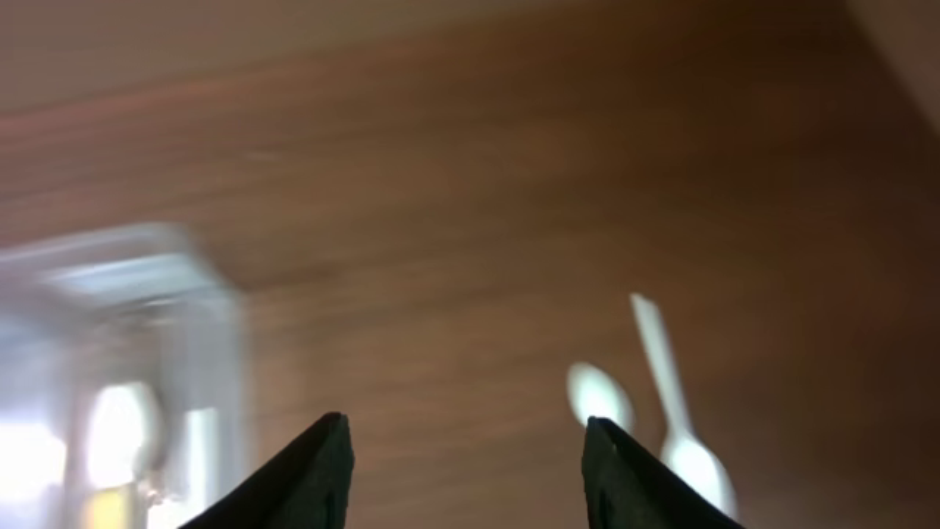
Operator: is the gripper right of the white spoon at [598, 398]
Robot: no
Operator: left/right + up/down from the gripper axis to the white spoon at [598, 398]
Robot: It's 9.6 centimetres right and 16.6 centimetres down in the gripper's frame.
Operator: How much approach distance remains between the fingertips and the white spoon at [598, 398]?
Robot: That'd be 20.6 centimetres.
